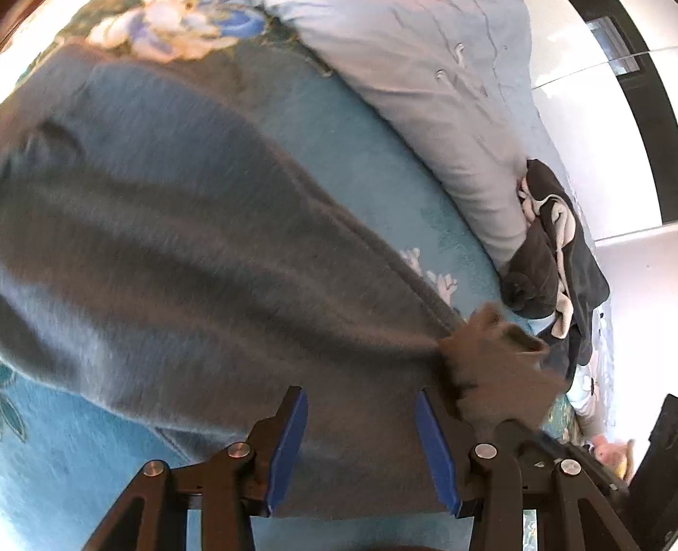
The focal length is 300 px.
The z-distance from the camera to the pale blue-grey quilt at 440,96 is 10.5 in.
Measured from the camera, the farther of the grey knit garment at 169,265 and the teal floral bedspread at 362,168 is the teal floral bedspread.
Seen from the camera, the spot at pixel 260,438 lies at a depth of 3.0 in.
